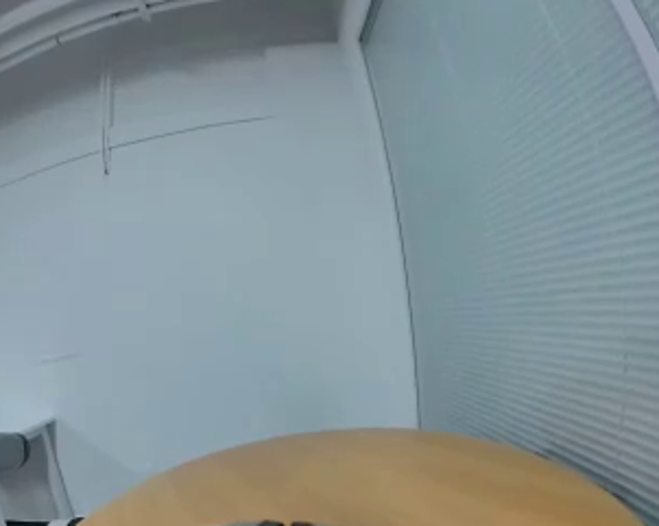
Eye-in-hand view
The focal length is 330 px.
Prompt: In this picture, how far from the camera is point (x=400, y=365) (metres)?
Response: It's 1.557 metres away.

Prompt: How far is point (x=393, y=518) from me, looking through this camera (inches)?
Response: Roughly 16.8 inches from the viewpoint.

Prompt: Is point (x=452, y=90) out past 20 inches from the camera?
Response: Yes

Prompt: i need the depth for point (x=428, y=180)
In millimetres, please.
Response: About 1234 millimetres from the camera.

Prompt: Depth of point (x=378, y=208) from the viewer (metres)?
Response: 1.702 metres, roughly.

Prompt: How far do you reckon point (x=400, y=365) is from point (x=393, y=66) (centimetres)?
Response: roughly 134.9 centimetres

